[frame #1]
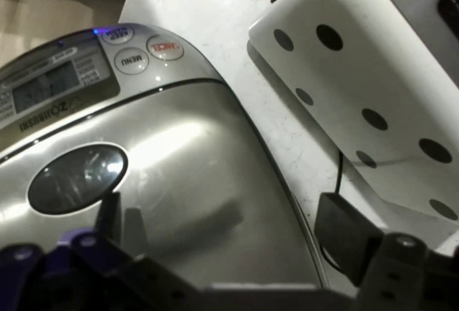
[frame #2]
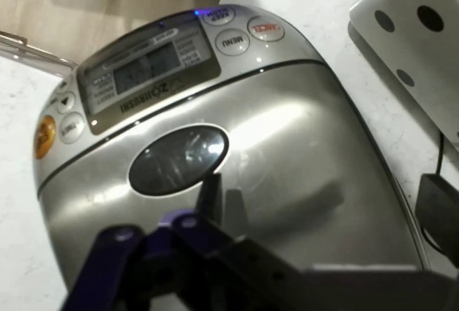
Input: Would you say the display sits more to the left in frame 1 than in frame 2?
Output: Yes.
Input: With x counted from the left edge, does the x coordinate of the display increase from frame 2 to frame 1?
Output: No.
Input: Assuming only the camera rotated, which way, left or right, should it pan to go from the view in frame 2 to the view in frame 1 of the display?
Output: Right.
